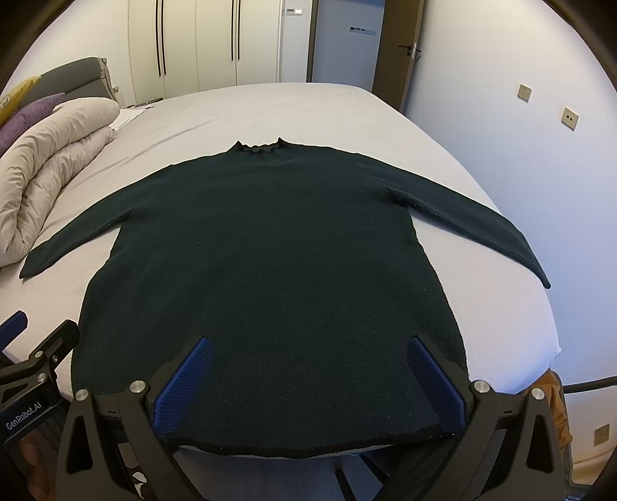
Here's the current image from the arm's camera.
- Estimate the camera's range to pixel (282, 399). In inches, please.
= 7.2
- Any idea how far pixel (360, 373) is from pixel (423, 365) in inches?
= 4.7
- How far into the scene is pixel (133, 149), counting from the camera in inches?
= 20.9
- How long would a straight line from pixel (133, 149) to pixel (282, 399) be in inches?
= 31.9
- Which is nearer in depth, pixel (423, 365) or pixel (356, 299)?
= pixel (423, 365)
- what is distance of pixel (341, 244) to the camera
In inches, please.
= 11.4
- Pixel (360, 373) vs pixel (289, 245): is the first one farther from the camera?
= Nope.
